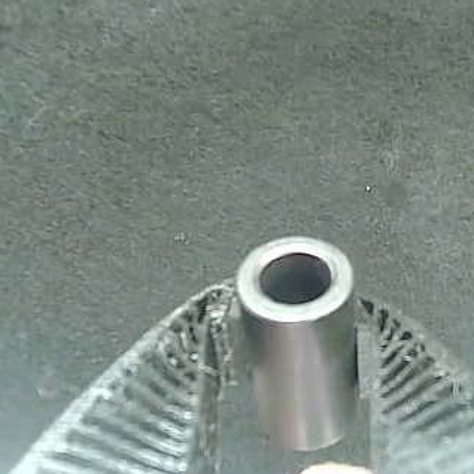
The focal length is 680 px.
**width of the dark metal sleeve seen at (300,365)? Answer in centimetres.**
1.9 cm

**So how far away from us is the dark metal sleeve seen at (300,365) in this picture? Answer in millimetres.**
117 mm, roughly.

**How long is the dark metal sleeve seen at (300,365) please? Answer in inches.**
It comes to about 1.7 in.

